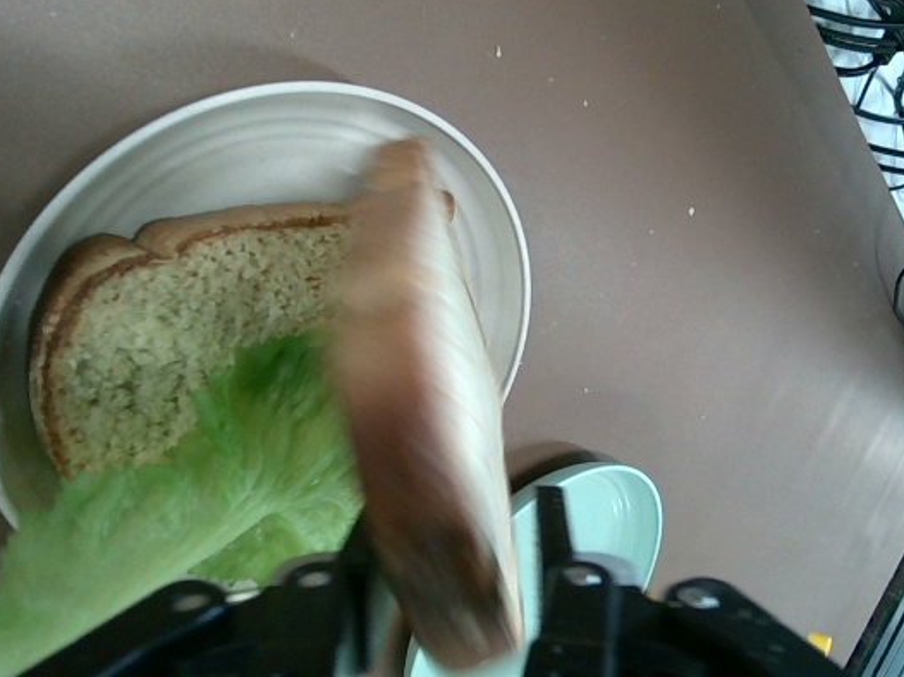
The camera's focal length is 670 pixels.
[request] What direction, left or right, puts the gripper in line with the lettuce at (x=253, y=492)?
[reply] left
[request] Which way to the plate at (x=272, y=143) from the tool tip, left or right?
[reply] left
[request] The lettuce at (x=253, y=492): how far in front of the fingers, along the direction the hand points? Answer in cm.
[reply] 5.2 centimeters
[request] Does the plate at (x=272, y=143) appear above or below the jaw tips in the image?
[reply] above
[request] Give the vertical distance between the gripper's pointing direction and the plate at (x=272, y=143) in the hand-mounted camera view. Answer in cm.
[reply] up 10.0 centimeters
